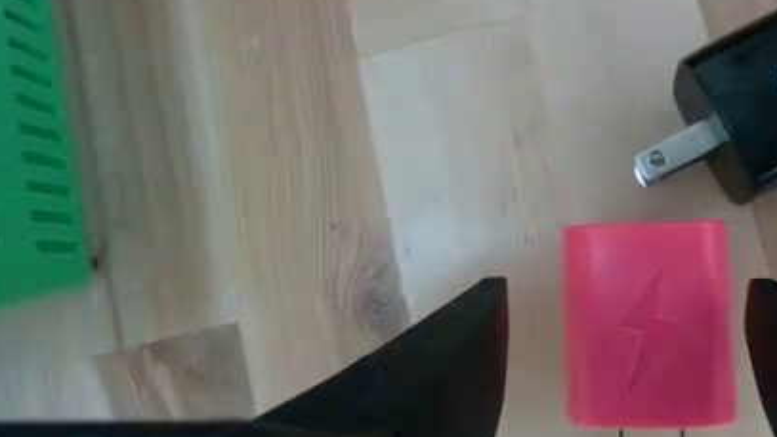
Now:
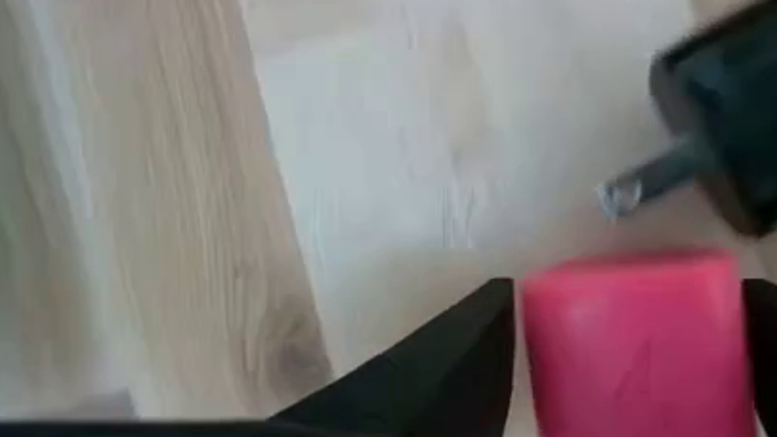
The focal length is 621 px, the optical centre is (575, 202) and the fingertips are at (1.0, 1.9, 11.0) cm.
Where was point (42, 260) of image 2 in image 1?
[175, 217]
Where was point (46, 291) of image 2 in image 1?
[175, 241]
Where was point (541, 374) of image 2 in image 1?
[572, 301]
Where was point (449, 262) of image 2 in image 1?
[508, 224]
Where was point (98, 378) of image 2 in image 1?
[213, 313]
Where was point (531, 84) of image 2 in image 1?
[579, 86]
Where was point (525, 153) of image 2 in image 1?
[573, 139]
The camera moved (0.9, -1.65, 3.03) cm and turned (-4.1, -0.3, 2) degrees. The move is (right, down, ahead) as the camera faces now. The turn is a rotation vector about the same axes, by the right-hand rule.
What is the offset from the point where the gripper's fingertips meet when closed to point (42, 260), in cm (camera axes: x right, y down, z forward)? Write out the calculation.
Match in image 1: (175, 217)
Lens distortion: small
Without the rotation = (175, 217) rotated by (4.1, 0.3, -2) degrees = (180, 186)
Shift in x = 180 - 42 = 138 px
Pixels from centre = 180 - 575 = -395 px
Depth = (focal length * move right - pixels from centre * move ahead) / shift = (621 * 0.9 - (-395) * 3.03) / 138 = (558.9 - (-1196.85)) / 138 = 1755.75 / 138 = 12.7 cm
Right of the camera = (x - centre x) * depth / focal length = (42 - 575) * 12.7 / 621 = -10.9 cm
Down from the camera = (y - centre y) * depth / focal length = (260 - 202) * 12.7 / 621 = 1.2 cm
Offset = (right, down, depth) - fingertips = (-10.9, 1.2, 12.7) - (1.0, 1.9, 11.0) = (-11.9, -0.7, 1.7) cm
Would closing now pinch that exact spot? no
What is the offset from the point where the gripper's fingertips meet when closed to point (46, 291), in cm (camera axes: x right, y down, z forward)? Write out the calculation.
Match in image 1: (175, 241)
Lens distortion: small
Without the rotation = (175, 241) rotated by (4.1, 0.3, -2) degrees = (181, 210)
Shift in x = 181 - 46 = 135 px
Pixels from centre = 181 - 575 = -394 px
Depth = (focal length * move right - pixels from centre * move ahead) / shift = (621 * 0.9 - (-394) * 3.03) / 135 = (558.9 - (-1193.82)) / 135 = 1752.72 / 135 = 13.0 cm
Right of the camera = (x - centre x) * depth / focal length = (46 - 575) * 13.0 / 621 = -11.1 cm
Down from the camera = (y - centre y) * depth / focal length = (291 - 202) * 13.0 / 621 = 1.9 cm
Offset = (right, down, depth) - fingertips = (-11.1, 1.9, 13.0) - (1.0, 1.9, 11.0) = (-12.1, 0.0, 2.0) cm
Would closing now pinch that exact spot? no
